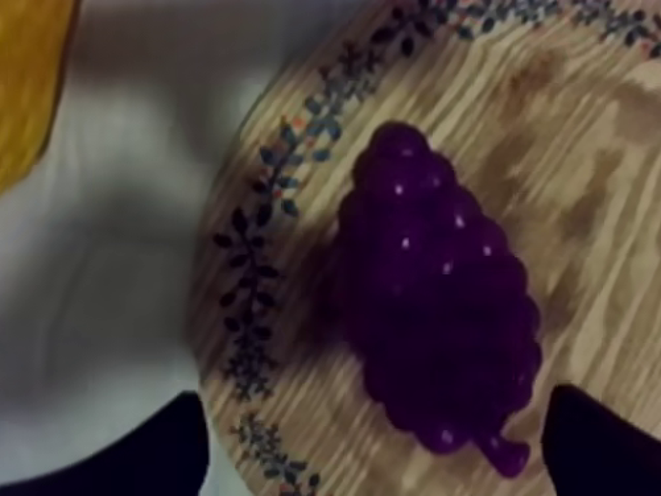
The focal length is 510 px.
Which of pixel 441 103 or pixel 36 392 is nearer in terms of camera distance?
pixel 441 103

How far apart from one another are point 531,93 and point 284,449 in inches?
7.76

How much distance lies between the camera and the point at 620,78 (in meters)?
0.19

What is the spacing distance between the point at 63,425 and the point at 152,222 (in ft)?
0.44

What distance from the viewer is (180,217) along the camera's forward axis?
8.65 inches

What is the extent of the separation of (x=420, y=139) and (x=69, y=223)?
168 mm

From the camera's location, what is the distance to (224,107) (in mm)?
208

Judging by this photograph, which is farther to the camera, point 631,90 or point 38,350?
point 38,350

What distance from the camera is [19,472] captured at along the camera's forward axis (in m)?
0.26

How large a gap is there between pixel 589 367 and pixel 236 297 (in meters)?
0.17

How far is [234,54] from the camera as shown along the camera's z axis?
0.667 feet

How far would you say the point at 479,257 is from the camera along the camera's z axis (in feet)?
0.61

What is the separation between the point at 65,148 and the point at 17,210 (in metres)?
0.04

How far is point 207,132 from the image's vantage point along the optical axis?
211 millimetres

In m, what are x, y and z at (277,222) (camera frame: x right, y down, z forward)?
(-0.022, -0.011, 0.213)

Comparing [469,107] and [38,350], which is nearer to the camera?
[469,107]

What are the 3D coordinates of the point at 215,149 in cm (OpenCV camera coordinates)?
(-4.9, -4.2, 21.3)

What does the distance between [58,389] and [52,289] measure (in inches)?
2.28

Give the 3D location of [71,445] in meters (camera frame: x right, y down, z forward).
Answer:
(-0.151, 0.112, 0.251)

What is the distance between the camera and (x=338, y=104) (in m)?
0.20

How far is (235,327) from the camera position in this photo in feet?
0.72
